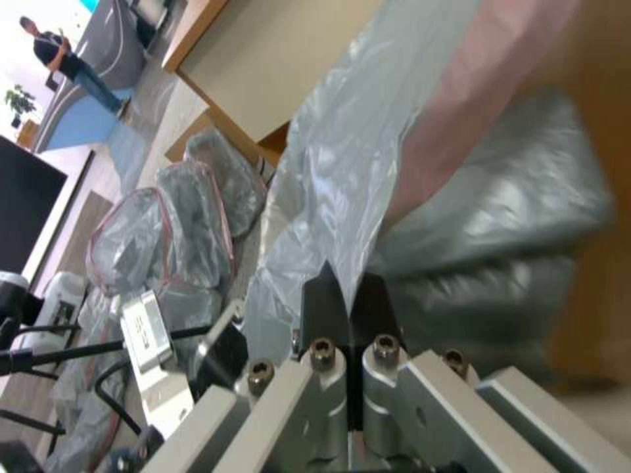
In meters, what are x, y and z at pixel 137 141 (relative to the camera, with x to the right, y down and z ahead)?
(-1.897, -0.762, 3.345)

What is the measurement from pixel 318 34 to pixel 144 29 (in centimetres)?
556.9

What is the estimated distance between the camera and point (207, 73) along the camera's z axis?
1.462 feet

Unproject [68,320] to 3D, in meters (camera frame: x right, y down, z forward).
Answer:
(-1.515, 0.376, 1.922)

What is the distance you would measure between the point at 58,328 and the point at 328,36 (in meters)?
2.17

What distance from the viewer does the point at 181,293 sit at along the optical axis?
34.16 inches

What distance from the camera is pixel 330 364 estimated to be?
0.09 meters

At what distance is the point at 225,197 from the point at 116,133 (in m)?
4.36

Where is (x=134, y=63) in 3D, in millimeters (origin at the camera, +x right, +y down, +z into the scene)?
(-2534, -1816, 4392)

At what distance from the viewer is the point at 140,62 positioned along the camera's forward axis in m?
4.48

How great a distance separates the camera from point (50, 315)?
1864mm

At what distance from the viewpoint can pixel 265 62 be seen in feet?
1.39

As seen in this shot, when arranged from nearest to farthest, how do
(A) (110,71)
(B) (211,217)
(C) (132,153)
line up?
(B) (211,217), (C) (132,153), (A) (110,71)

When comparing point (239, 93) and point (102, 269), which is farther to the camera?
point (102, 269)

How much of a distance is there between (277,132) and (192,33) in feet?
0.69

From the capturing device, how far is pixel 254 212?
100.1 cm

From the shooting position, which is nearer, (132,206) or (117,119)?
(132,206)

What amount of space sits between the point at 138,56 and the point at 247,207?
179.43 inches

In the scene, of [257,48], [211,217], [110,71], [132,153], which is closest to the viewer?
[257,48]

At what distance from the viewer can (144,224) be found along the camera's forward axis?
1018 millimetres

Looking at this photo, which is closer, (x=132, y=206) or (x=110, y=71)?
(x=132, y=206)

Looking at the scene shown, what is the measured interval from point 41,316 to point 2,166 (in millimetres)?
3057

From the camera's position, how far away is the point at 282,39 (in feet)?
1.29
